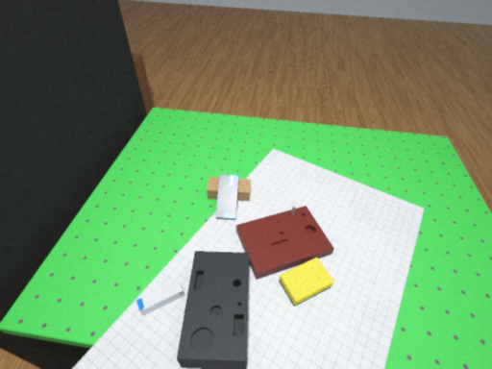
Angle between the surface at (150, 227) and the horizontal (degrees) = 0 degrees
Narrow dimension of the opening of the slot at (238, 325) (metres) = 0.016 m
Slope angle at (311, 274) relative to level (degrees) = 0 degrees
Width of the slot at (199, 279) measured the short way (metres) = 0.013 m
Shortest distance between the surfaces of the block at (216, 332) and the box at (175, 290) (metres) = 0.015 m
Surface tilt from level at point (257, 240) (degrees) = 0 degrees
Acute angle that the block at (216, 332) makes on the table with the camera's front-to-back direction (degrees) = 0 degrees
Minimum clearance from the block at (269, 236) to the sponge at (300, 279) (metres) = 0.007 m
